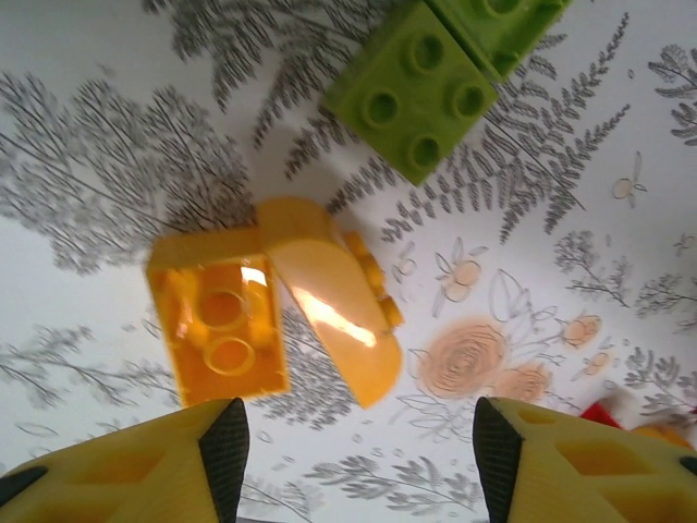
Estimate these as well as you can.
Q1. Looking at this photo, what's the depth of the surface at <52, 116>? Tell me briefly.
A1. Depth: 10.2 cm.

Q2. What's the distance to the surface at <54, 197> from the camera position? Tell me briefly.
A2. Depth: 11.0 cm.

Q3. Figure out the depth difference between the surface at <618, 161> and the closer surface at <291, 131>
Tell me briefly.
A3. 3.4 cm farther.

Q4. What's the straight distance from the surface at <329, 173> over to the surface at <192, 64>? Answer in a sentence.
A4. My estimate is 4.6 cm.

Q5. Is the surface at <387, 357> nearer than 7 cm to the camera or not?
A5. no

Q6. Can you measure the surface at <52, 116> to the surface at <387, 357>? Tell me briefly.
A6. Around 10.6 cm, point to point.

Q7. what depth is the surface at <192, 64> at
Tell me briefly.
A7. Roughly 10.5 cm.

